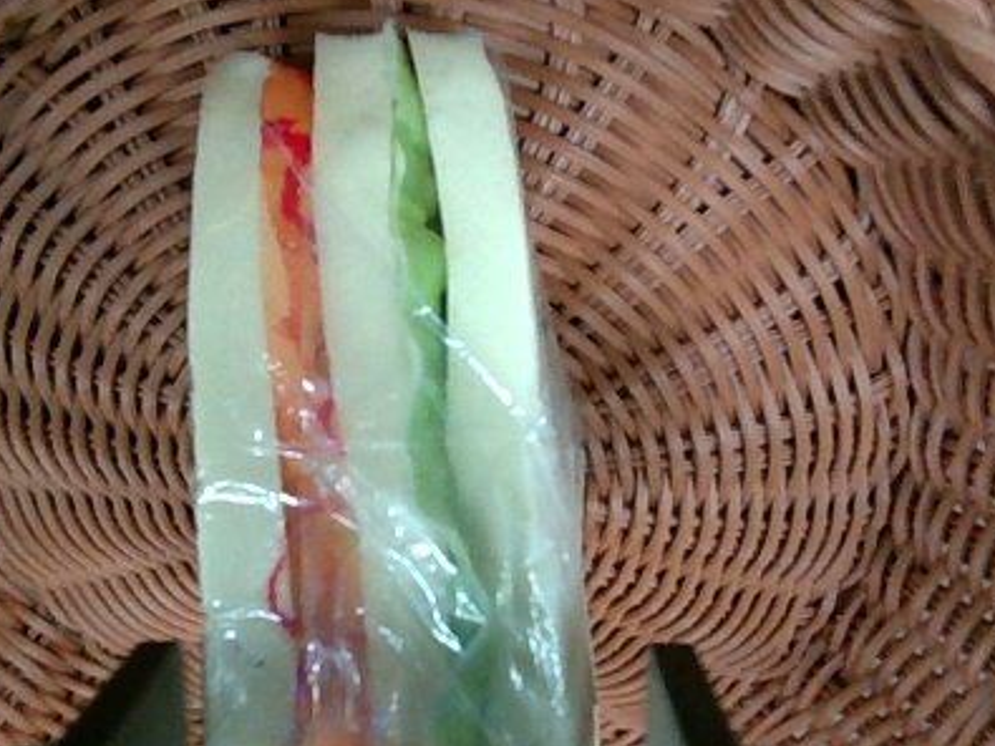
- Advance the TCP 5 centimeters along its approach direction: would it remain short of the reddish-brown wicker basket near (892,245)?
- no
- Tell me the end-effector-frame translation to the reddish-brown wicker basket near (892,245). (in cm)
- You'd move 9 centimeters to the right, 7 centimeters up and 3 centimeters forward.
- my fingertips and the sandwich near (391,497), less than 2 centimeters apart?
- no
